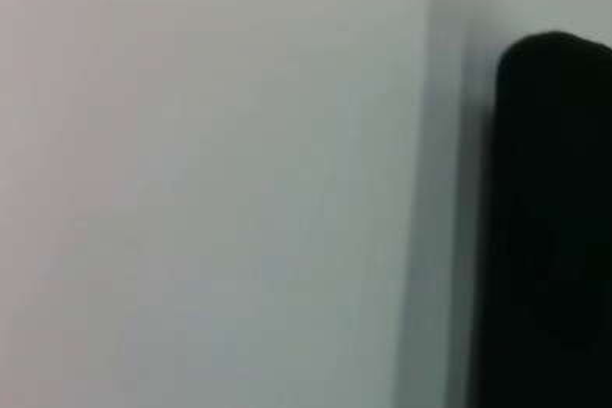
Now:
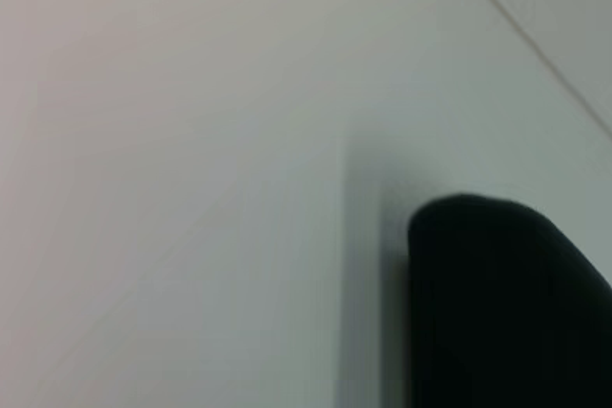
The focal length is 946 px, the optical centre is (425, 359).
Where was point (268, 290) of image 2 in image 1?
[353, 122]
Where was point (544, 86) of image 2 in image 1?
out of view
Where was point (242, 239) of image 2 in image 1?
[330, 65]
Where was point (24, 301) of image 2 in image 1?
[126, 100]
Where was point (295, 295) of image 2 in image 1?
[378, 130]
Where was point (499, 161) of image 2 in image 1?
[580, 17]
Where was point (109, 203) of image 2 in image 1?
[207, 10]
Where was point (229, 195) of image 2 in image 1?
[320, 18]
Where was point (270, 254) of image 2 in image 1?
[356, 85]
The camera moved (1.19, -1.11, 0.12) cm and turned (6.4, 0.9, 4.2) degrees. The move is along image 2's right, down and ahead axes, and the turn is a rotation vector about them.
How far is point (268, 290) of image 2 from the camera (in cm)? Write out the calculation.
Same point in image 1: (353, 122)
Lens distortion: small
Without the rotation = (353, 122) rotated by (-6.4, -0.9, -4.2) degrees = (327, 238)
Shift in x = 327 - 268 = 59 px
Pixels from centre = 327 - 425 = -98 px
Depth = (focal length * move right - pixels from centre * move ahead) / shift = (946 * 1.19 - (-98) * 0.12) / 59 = (1125.74 - (-11.76)) / 59 = 1137.5 / 59 = 19.3 cm
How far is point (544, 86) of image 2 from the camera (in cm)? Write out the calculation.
Same point in image 1: out of view, so can't triangulate
Estimated depth ~ 32.5 cm
